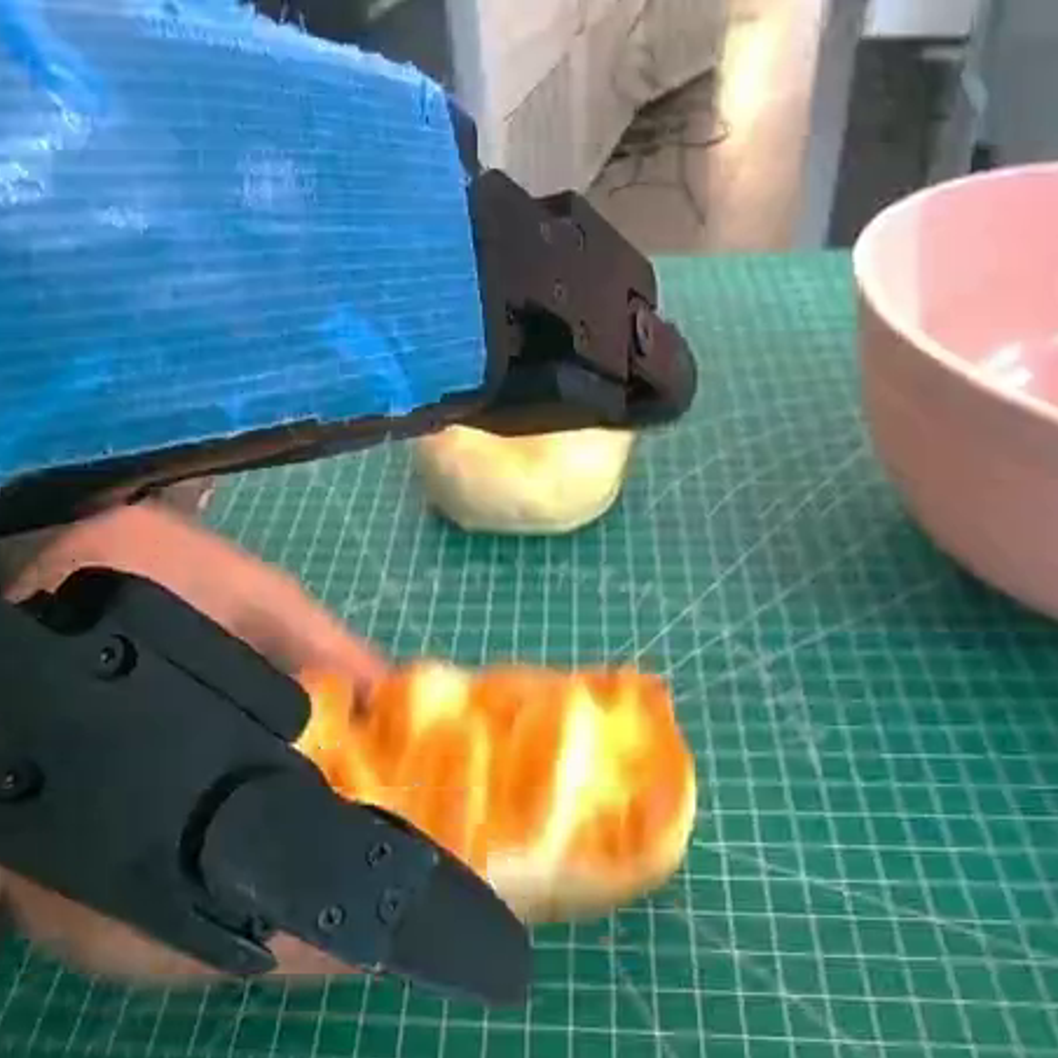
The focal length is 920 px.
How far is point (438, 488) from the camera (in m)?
0.329
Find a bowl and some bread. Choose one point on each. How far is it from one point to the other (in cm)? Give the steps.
Bowl: pixel (1045, 305), depth: about 33.0 cm
Bread: pixel (499, 485), depth: about 31.6 cm
Offset across the image: about 20.9 cm
Depth offset = 33.0 - 31.6 = 1.4 cm
Straight-line distance = sqrt(offset across the image^2 + depth offset^2) = sqrt(20.9^2 + 1.4^2) = 20.9 cm
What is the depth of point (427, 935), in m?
0.101
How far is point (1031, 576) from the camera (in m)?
0.240
